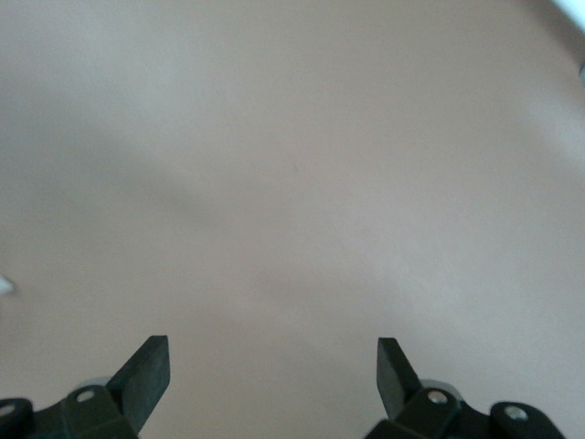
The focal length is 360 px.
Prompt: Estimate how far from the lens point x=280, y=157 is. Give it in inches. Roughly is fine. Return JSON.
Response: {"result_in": 14}

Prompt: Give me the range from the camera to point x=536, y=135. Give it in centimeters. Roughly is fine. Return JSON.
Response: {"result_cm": 39}

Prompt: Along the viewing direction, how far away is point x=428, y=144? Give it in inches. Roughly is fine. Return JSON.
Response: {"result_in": 15}

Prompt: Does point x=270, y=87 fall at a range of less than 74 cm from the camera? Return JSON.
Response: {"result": true}

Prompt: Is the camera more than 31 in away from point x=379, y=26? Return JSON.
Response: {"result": false}

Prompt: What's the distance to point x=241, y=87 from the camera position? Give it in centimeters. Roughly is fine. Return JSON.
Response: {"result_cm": 35}

